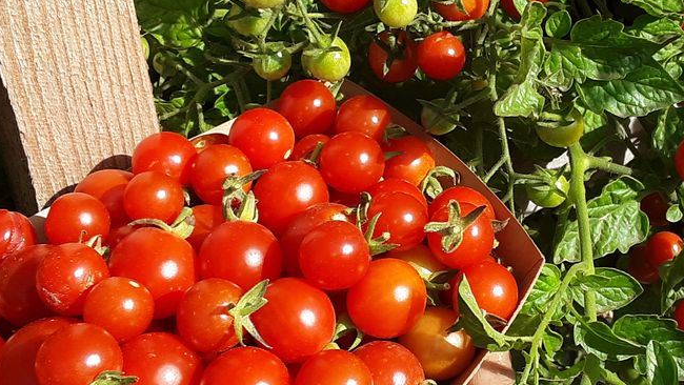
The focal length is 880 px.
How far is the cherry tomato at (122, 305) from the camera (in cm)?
27.5
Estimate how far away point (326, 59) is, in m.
0.338
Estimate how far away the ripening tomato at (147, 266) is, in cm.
29.1
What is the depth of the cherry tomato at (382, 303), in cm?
29.5
